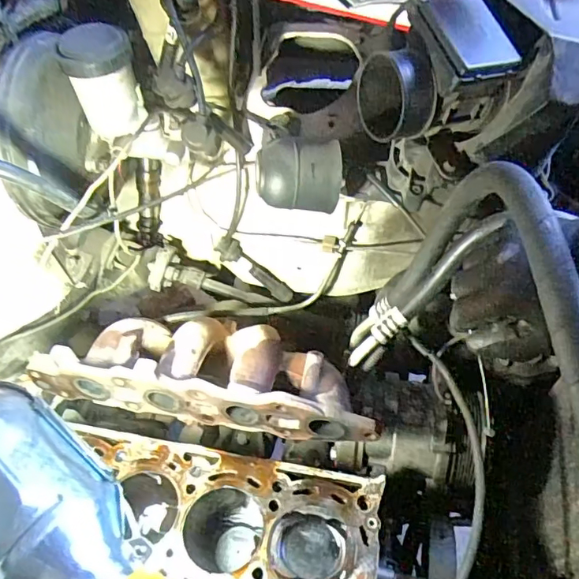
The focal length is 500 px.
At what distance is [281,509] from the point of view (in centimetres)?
47.4

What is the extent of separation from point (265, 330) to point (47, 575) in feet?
1.110

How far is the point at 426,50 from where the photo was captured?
1.285 feet

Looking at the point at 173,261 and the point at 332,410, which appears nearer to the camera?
the point at 332,410

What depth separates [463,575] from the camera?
46.3 cm

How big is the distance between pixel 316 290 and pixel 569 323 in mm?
439

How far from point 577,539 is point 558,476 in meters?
0.085

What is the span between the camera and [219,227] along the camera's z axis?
0.682 metres

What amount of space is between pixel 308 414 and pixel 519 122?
0.307m

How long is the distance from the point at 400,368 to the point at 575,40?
58.7cm

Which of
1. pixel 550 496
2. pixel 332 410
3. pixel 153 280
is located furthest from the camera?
pixel 153 280

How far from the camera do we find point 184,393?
1.604 feet

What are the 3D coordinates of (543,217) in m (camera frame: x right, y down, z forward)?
(0.158, -0.045, 0.312)

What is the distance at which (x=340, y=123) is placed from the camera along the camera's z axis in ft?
1.776

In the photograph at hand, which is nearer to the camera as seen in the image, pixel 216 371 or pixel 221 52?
pixel 221 52

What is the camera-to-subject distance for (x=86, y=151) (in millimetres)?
554

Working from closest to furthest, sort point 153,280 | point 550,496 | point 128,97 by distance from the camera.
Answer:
point 128,97, point 550,496, point 153,280

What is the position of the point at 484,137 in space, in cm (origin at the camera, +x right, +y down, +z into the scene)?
(16.7, -13.0, 42.8)

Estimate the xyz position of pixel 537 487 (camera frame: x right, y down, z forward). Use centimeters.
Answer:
(31.9, 25.4, 64.4)

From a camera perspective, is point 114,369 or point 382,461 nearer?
point 114,369

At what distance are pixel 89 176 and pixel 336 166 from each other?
282 millimetres

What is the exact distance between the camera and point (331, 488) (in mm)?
481

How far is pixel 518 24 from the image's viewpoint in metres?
0.387
